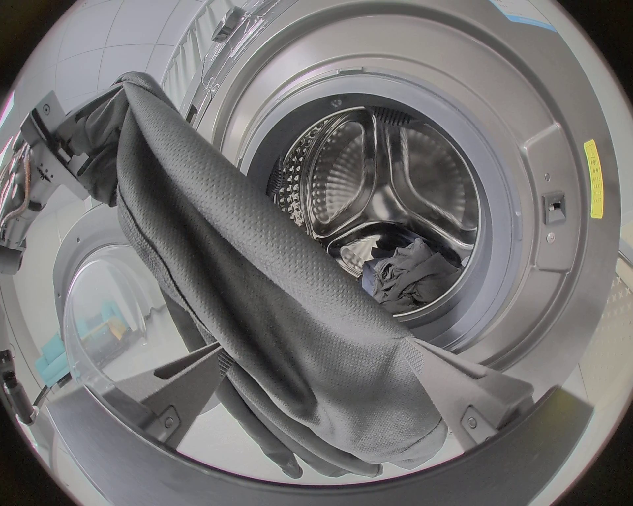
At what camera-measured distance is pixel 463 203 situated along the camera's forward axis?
0.996 feet

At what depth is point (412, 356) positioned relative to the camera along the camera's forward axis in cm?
7.8

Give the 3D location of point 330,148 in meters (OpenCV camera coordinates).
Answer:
(0.037, -0.281, 0.424)

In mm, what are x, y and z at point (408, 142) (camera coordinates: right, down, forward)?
(203, -244, 315)

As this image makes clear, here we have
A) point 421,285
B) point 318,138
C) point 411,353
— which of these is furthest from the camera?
point 318,138

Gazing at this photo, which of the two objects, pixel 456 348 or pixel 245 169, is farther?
pixel 245 169

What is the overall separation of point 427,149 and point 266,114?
1.124 ft

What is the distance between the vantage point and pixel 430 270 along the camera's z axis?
0.247 meters

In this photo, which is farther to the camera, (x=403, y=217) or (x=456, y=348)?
(x=403, y=217)

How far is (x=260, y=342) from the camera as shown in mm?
91

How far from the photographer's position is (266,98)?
0.142 m

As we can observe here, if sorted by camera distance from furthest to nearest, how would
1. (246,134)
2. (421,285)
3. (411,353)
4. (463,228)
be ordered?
1. (463,228)
2. (421,285)
3. (246,134)
4. (411,353)

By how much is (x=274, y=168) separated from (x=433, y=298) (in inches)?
12.17

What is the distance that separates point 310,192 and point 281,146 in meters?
0.307

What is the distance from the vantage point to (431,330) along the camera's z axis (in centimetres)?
16.6

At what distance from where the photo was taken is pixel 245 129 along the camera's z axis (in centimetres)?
17.5

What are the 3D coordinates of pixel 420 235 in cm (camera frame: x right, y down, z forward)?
(24.9, -3.9, 37.6)

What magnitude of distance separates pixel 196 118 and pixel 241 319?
0.319 m

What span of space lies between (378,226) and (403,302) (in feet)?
0.737

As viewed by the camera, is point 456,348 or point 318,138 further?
point 318,138

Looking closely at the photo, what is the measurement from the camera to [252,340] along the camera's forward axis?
0.289 ft

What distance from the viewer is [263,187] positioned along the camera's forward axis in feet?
0.786

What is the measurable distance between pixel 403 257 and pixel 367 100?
268mm
